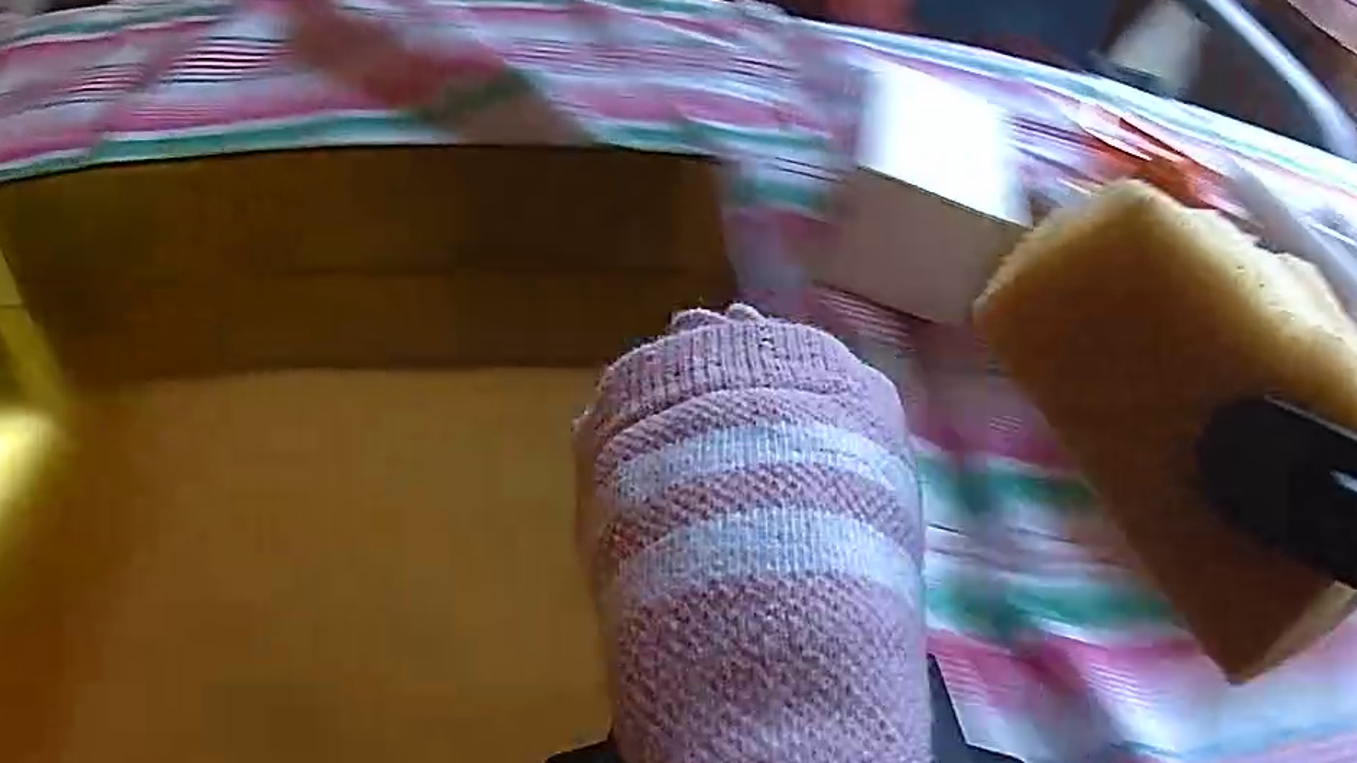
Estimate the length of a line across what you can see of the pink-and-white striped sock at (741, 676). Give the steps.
Actual size: about 3.4 cm
Opposite edges: (612, 683), (923, 667)
Size in the image = sqrt((923 - 612)^2 + (683 - 667)^2) = 311 px
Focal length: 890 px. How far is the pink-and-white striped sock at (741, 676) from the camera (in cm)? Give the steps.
Depth = focal length * actual size / size in the image = 890 * 3.4 / 311 = 9.7 cm
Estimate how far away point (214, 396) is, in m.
0.232
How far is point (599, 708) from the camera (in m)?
0.210
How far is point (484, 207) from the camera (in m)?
0.266
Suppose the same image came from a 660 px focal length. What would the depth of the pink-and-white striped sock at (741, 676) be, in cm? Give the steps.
Depth = focal length * actual size / size in the image = 660 * 3.4 / 311 = 7.2 cm
